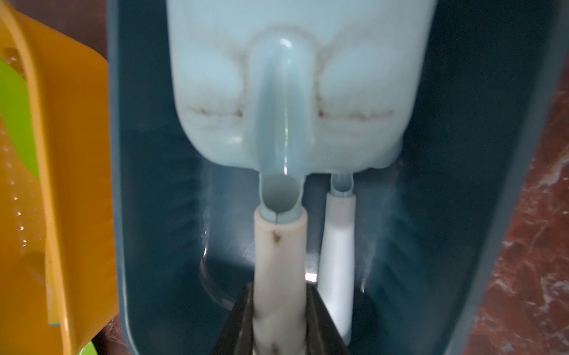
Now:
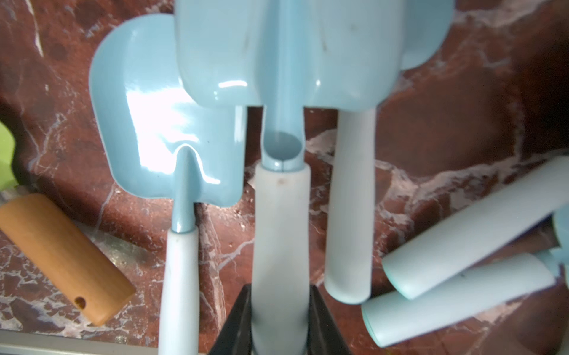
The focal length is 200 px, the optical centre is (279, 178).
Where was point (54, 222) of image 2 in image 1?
out of view
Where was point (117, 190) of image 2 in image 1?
out of view
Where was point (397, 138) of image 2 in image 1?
out of view
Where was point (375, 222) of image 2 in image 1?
out of view
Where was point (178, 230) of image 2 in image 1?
out of view
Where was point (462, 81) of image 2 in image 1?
out of view
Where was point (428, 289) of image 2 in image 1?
out of view
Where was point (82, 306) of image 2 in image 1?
out of view
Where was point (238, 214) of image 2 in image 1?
out of view
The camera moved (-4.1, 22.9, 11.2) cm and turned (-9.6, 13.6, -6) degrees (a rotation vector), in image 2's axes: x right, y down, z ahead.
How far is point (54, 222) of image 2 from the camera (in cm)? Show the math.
In image 1: out of view, so can't triangulate
Estimated depth ~ 11.3 cm
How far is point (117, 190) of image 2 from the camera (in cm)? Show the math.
In image 1: out of view, so can't triangulate
Estimated depth ~ 12.4 cm
